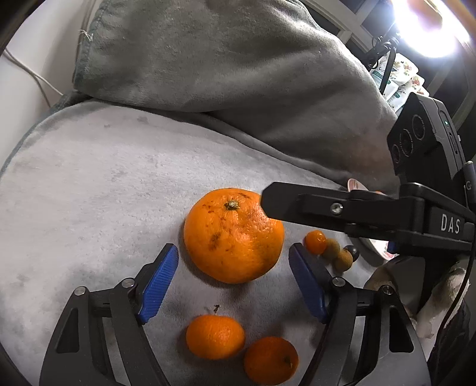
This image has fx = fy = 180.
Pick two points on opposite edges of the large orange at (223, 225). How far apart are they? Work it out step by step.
Real size ≈ 6.5 cm
Edge pixels: (201, 198), (263, 274)
Size in pixels = √((263 - 201)² + (274 - 198)²) = 98 px
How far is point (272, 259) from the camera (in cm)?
11.3
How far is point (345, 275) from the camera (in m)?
0.19
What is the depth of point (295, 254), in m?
0.10
